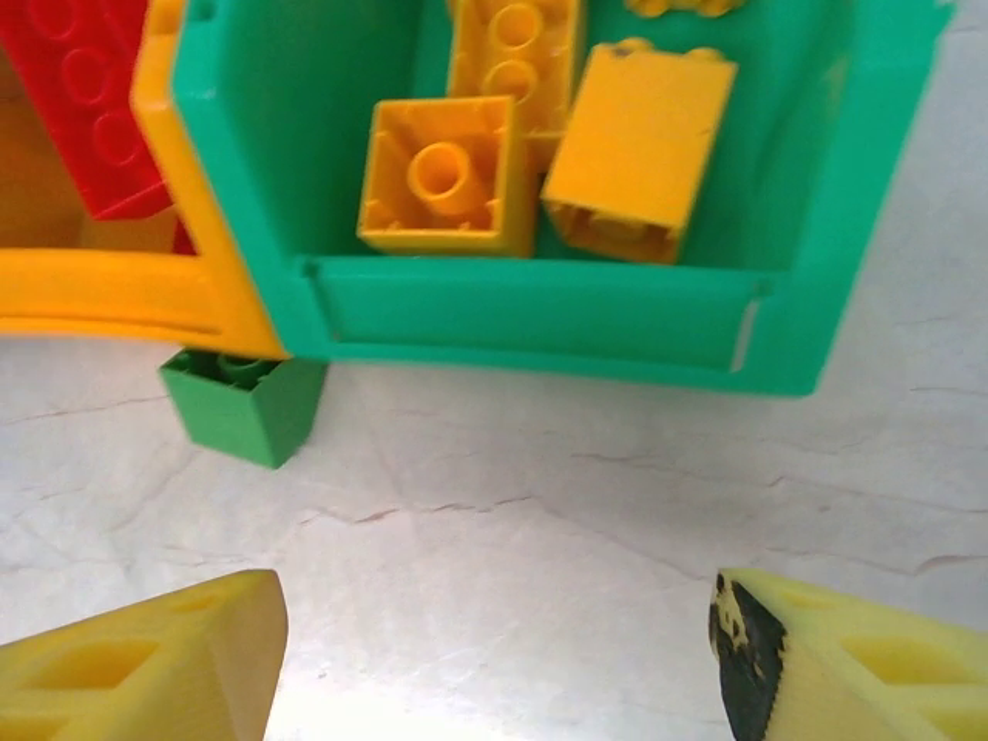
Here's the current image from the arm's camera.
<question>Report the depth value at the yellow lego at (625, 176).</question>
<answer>13.1cm</answer>
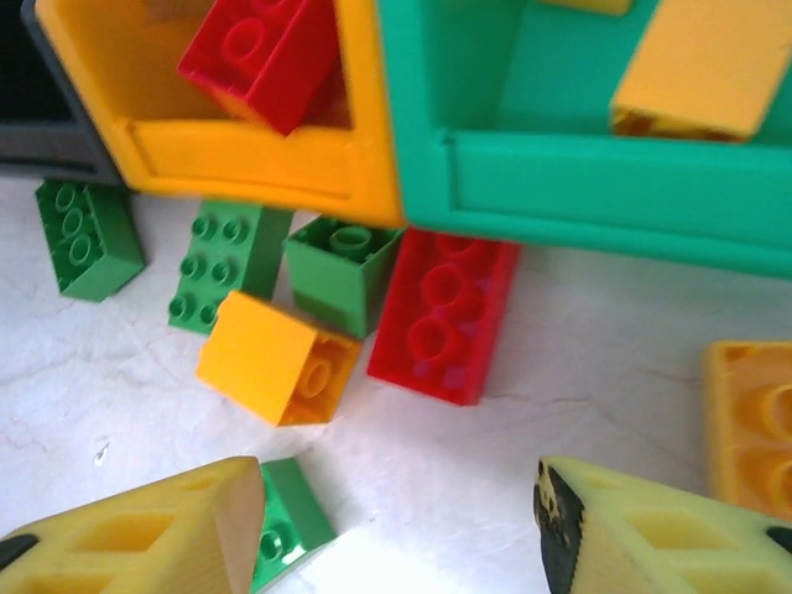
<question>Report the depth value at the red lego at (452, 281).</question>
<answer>14.4cm</answer>
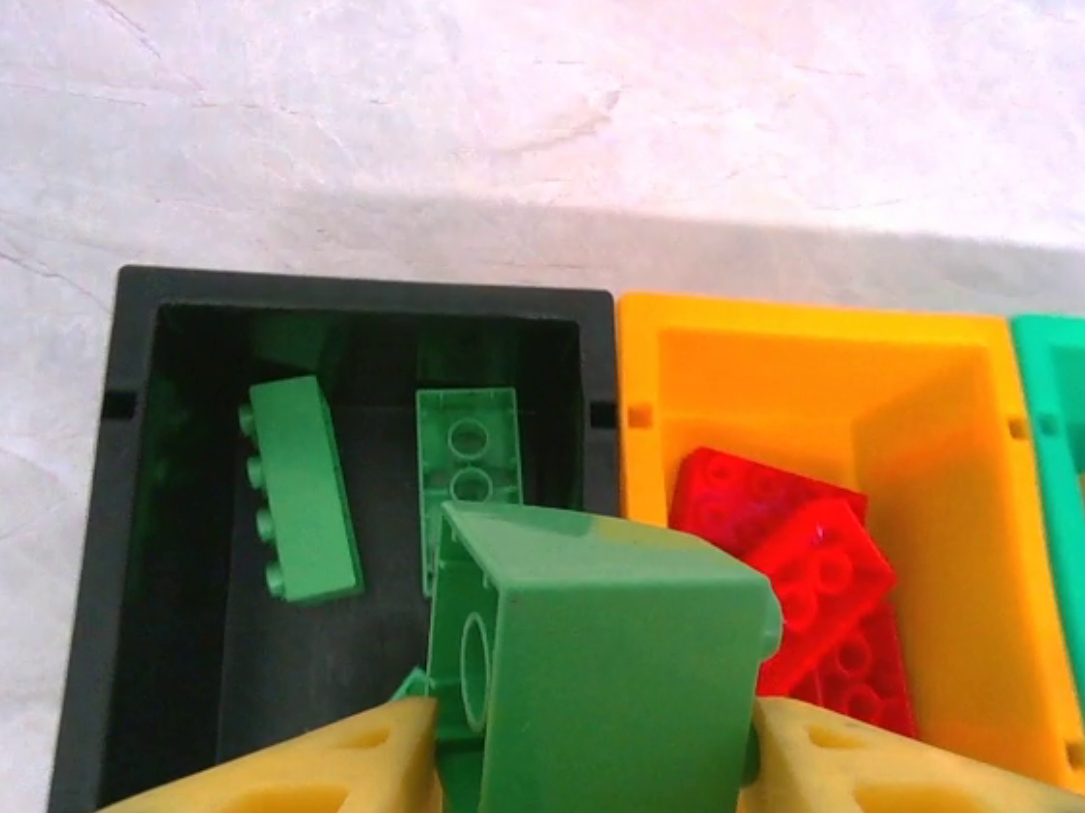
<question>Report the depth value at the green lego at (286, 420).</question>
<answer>21.9cm</answer>
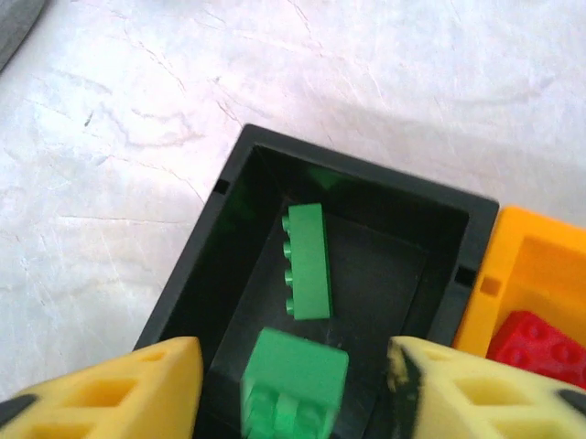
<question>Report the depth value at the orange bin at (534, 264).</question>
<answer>16.4cm</answer>
